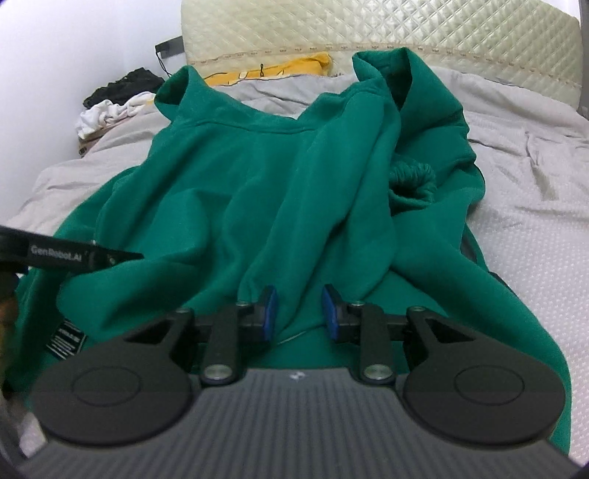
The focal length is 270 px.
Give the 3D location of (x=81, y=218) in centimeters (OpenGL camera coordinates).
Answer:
(-26.0, 1.4, -24.5)

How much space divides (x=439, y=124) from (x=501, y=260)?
6.88 inches

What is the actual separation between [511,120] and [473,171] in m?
0.459

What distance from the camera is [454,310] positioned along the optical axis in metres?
0.126

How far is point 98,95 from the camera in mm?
827

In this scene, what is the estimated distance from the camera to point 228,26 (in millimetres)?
818

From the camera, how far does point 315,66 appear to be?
0.791 metres

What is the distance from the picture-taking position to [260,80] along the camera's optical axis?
0.655 meters

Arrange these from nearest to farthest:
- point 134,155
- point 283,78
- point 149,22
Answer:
point 134,155 → point 283,78 → point 149,22

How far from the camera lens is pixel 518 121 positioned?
46.7 cm

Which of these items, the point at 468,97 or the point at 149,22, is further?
the point at 149,22

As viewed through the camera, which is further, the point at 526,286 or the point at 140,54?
the point at 140,54

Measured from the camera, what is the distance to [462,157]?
240 millimetres

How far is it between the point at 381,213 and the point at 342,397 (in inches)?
4.98

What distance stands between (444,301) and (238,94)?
710mm

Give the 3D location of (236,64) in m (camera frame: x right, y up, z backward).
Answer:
(-0.253, 0.656, -0.910)

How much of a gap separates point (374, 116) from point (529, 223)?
0.185 meters

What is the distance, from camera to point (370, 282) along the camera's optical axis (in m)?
0.142

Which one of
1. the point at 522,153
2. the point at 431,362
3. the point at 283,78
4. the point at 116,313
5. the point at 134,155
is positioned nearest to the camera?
the point at 431,362

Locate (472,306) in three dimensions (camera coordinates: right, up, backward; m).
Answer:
(0.088, -0.039, -0.114)

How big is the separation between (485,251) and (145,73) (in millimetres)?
1485

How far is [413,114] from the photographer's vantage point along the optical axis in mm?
249
